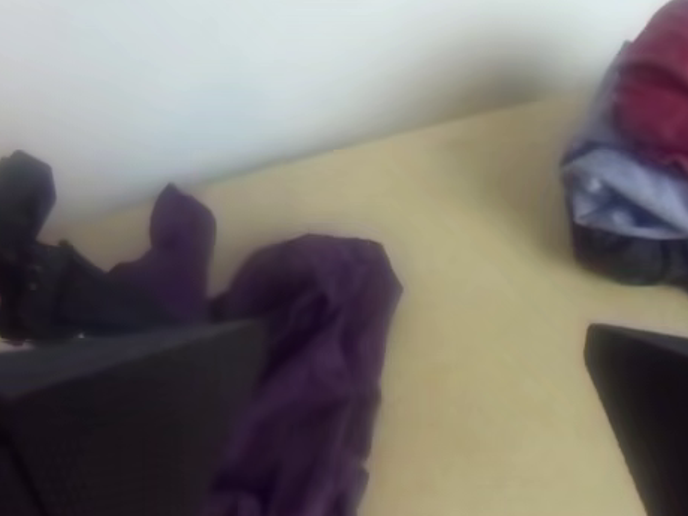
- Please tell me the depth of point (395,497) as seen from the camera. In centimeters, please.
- ~26.7 cm
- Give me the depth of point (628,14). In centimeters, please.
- ~47.6 cm
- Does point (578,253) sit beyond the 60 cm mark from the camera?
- no
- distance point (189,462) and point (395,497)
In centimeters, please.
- ~21.6 cm
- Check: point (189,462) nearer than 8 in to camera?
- yes
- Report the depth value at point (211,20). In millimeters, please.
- ~542 mm
